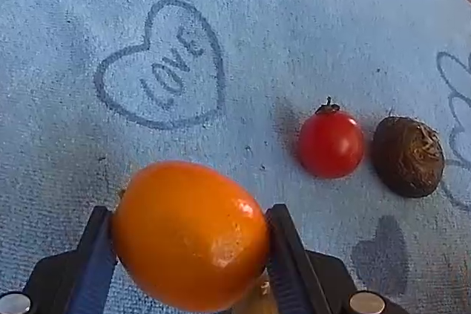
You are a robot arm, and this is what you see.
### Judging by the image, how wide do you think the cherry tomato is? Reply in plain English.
2.9 cm, roughly.

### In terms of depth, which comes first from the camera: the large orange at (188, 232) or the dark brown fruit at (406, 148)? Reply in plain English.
The large orange, by the look of it.

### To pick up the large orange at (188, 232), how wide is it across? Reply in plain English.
About 3.8 cm, judging by the image.

